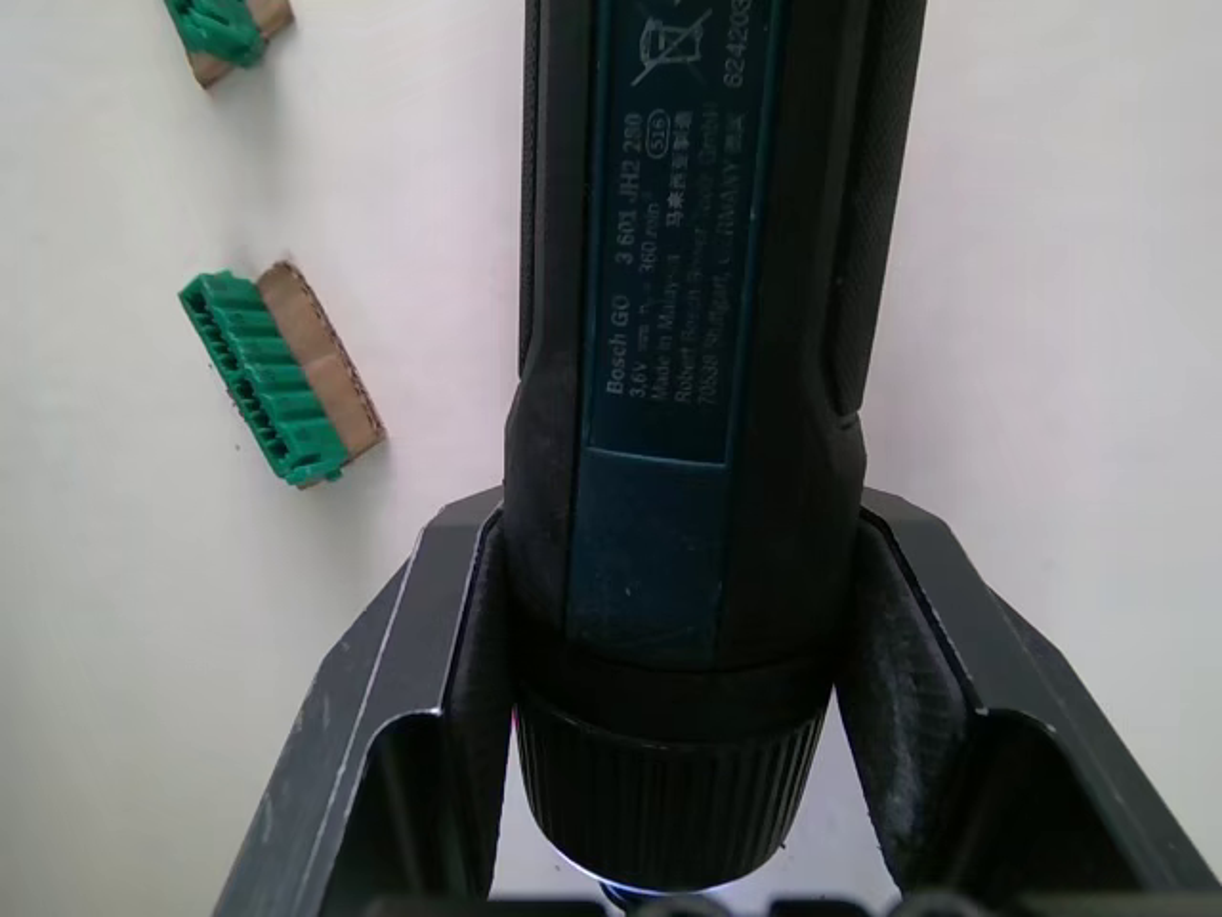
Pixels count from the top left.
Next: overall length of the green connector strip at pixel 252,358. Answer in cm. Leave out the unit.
5.4

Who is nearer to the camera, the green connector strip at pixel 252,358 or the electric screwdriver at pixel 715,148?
electric screwdriver

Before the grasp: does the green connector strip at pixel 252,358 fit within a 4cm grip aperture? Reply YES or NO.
YES.

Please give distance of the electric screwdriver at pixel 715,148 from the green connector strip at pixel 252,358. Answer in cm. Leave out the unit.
14.8

